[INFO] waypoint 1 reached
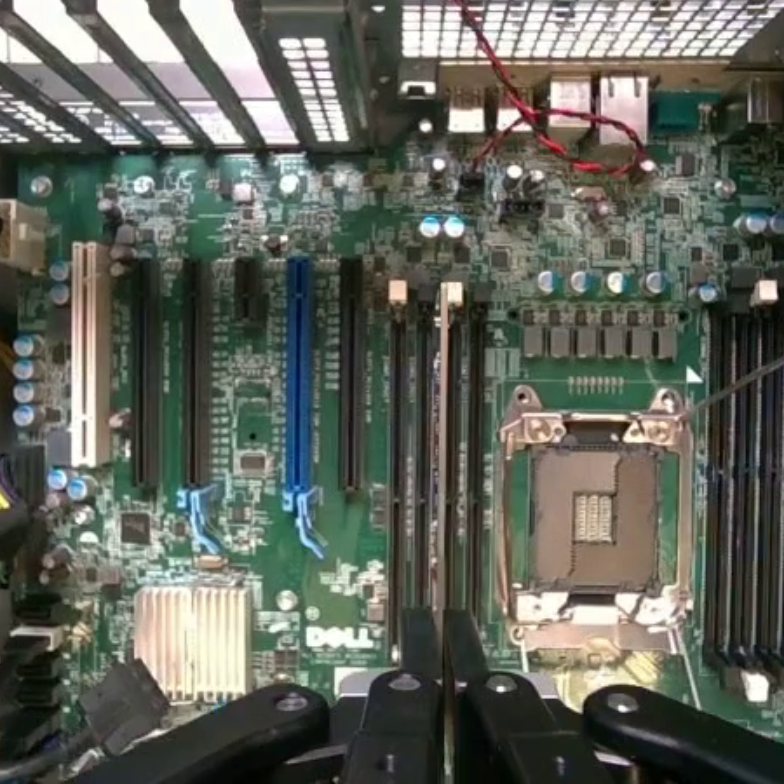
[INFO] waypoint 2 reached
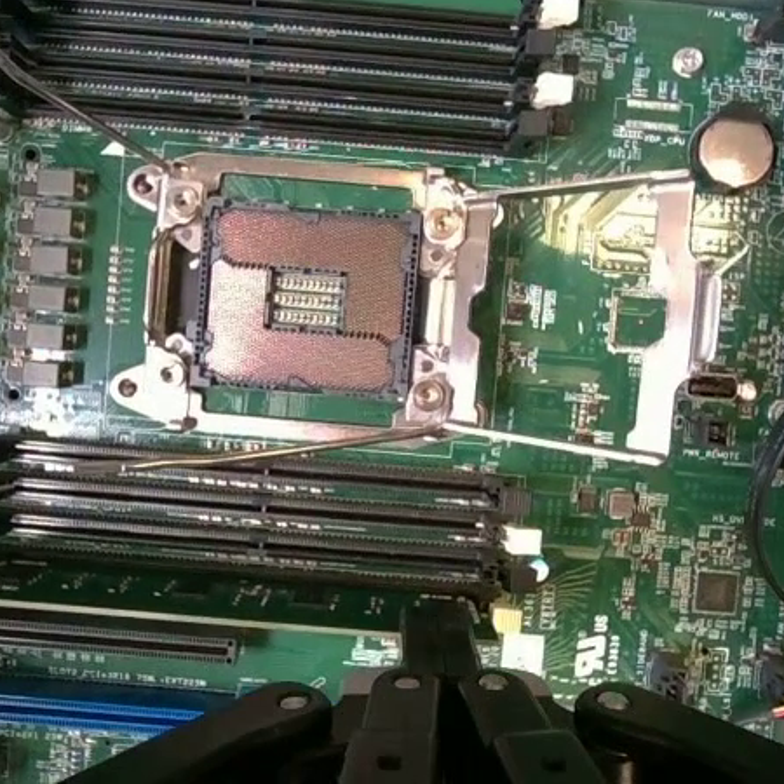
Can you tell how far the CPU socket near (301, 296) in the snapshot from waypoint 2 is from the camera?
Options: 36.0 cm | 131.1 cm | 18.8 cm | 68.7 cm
18.8 cm
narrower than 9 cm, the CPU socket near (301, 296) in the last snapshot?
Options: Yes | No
Yes
